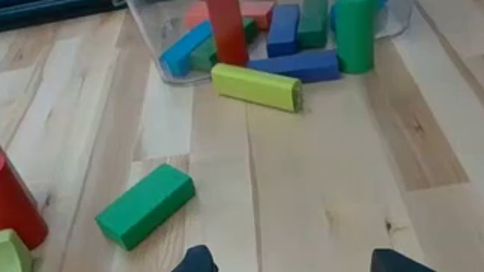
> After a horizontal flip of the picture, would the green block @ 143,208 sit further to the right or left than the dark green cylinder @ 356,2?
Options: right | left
right
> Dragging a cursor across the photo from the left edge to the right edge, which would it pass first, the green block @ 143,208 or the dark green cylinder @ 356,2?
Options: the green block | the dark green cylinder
the green block
